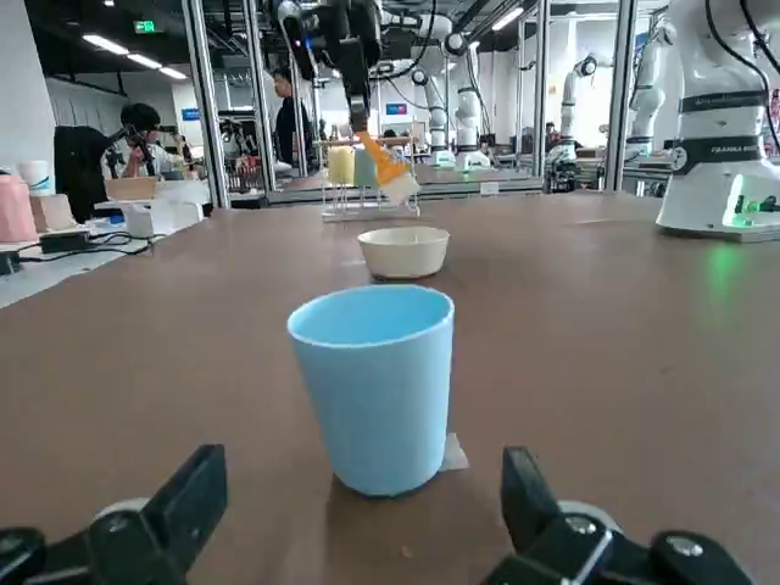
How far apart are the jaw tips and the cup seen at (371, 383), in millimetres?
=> 44
